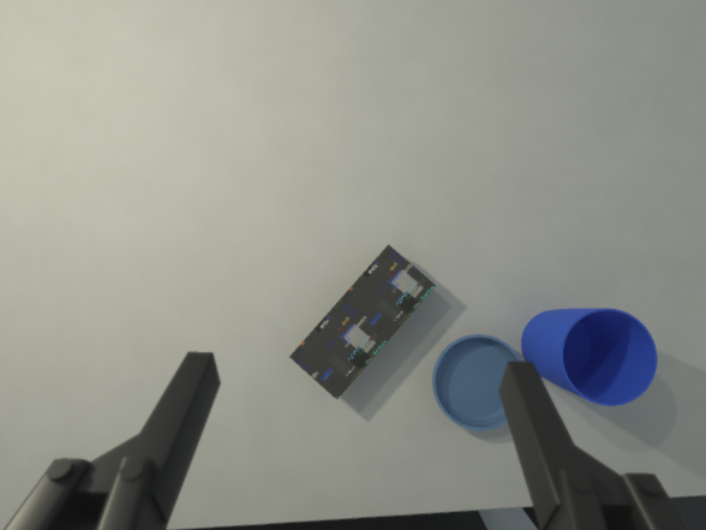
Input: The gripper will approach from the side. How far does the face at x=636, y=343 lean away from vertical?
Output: 0 deg
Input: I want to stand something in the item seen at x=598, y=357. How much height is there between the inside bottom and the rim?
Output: 106 millimetres
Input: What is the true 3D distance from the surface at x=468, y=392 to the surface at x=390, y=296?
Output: 145 millimetres
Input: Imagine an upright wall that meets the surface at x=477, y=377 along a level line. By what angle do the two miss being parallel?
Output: 90 deg
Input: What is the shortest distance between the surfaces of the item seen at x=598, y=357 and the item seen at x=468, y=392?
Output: 8 millimetres
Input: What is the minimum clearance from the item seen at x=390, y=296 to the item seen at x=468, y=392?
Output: 55 millimetres
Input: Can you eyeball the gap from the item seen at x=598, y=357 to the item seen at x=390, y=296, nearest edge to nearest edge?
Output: 116 millimetres
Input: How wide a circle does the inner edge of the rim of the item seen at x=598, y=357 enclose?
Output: 83 millimetres
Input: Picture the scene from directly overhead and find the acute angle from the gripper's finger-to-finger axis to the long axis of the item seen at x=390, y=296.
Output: 50 deg
